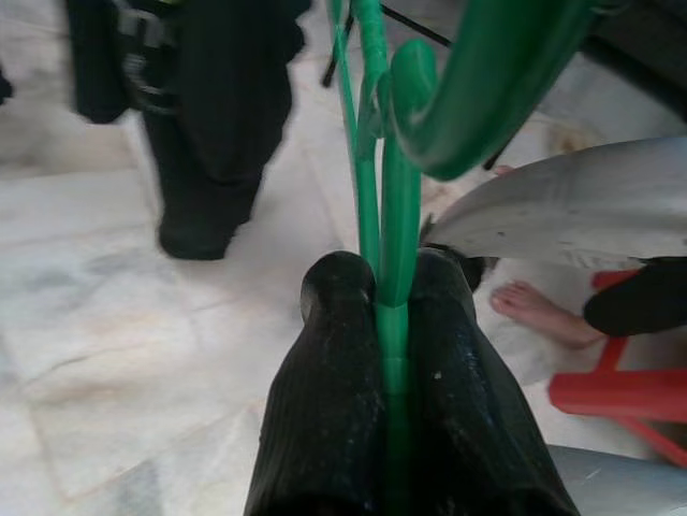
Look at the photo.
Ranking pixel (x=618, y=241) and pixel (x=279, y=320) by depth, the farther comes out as pixel (x=279, y=320).
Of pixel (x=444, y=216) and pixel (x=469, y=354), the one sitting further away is pixel (x=444, y=216).
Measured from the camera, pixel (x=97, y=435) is 69.0 cm away.
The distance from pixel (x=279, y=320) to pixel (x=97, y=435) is 34.6 cm.
